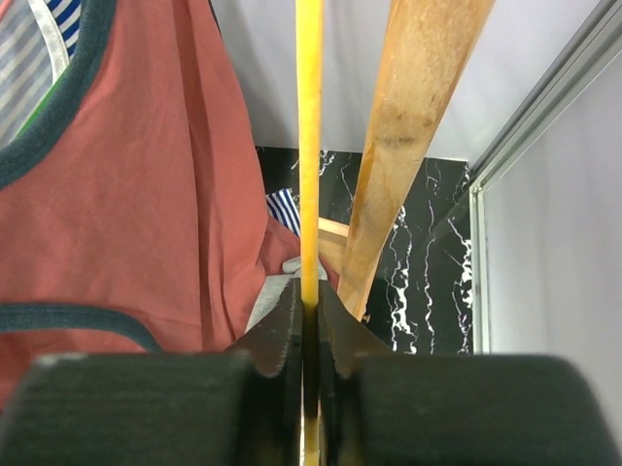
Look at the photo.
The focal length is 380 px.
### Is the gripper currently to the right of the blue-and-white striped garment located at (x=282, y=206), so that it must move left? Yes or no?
Yes.

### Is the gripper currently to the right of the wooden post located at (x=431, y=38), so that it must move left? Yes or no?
No.

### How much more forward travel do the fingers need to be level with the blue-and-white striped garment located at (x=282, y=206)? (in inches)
10.7 inches.

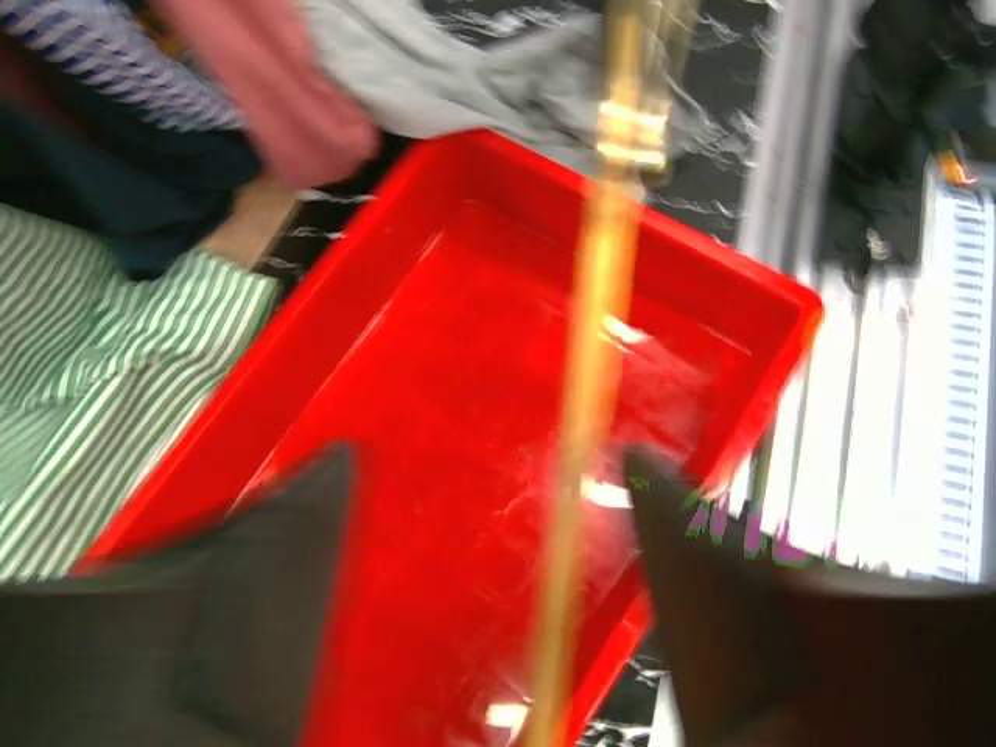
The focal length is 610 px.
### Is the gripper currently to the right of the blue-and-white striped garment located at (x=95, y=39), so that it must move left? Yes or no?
Yes.

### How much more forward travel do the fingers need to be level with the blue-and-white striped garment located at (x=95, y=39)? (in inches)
8.3 inches.

